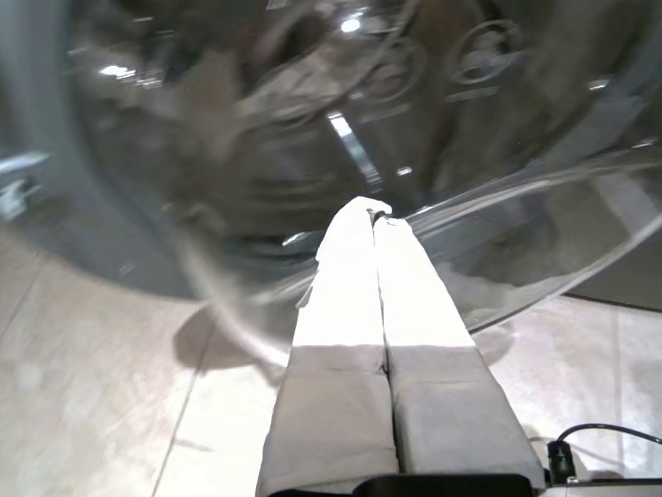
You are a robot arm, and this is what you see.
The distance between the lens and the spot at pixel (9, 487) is 0.712 meters.
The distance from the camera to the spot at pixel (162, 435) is 0.754 meters.
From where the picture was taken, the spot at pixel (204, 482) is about 0.723 meters away.
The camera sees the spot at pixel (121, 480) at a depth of 0.722 meters.
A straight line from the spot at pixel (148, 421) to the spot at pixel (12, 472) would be 0.199 meters long.
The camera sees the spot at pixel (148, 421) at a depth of 0.763 meters.
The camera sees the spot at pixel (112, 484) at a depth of 0.718 meters.
